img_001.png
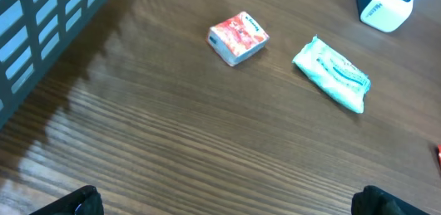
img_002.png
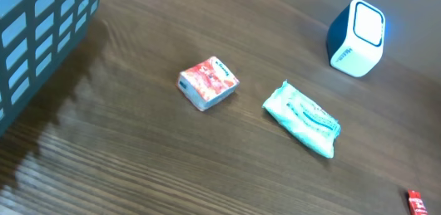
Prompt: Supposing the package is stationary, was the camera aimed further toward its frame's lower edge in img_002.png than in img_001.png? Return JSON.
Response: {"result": "no"}

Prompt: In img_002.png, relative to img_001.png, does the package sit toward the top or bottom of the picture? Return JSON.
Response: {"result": "bottom"}

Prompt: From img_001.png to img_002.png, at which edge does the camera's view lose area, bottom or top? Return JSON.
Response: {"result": "bottom"}

